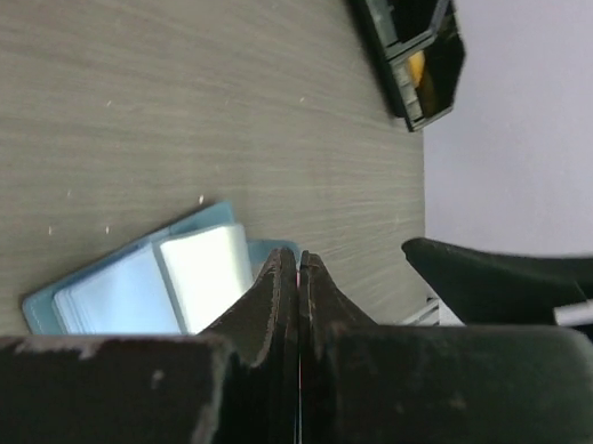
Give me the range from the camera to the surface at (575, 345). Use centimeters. 3.4cm
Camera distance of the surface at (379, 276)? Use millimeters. 608mm
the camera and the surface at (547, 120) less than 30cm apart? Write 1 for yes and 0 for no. 0
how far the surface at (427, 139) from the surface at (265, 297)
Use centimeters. 75.4cm
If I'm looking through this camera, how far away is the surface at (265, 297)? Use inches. 4.0in
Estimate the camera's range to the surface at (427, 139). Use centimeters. 79.7cm
